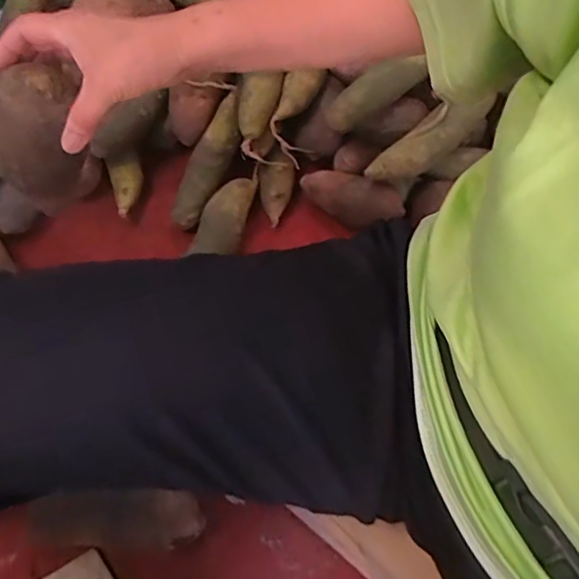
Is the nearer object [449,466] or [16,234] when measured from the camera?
[449,466]

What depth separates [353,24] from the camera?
0.385m

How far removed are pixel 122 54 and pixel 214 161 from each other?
0.428 meters

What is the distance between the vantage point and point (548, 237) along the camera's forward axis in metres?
0.236

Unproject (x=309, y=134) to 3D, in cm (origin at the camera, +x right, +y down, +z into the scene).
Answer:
(2.9, -22.9, 82.0)

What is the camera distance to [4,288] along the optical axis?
29.8 cm

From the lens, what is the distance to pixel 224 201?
30.44 inches

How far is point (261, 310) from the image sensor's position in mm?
347

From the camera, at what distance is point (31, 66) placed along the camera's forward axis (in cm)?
38.2

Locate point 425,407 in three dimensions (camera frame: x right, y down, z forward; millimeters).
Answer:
(74, 63, 344)

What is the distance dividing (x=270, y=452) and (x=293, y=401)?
31 mm

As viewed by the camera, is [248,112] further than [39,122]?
Yes

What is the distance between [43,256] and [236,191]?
0.279 meters

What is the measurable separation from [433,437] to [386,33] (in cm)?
26.7

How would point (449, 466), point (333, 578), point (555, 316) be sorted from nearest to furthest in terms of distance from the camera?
point (555, 316) → point (449, 466) → point (333, 578)

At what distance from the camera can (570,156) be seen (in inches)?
8.98

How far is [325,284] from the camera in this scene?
0.375 metres

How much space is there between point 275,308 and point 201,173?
0.483 meters

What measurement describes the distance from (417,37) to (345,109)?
35.4 cm

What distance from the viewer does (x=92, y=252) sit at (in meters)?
0.763

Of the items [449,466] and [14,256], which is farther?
[14,256]

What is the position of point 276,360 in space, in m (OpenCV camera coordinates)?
(-0.009, 0.040, 0.348)

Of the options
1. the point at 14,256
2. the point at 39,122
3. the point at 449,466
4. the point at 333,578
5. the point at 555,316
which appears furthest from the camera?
the point at 14,256
